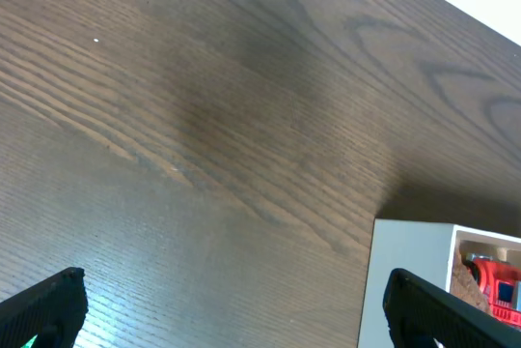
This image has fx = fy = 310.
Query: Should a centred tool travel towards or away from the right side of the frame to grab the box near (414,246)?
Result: towards
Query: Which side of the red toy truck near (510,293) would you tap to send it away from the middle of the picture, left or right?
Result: left
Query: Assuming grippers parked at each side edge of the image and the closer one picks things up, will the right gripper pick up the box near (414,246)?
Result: yes
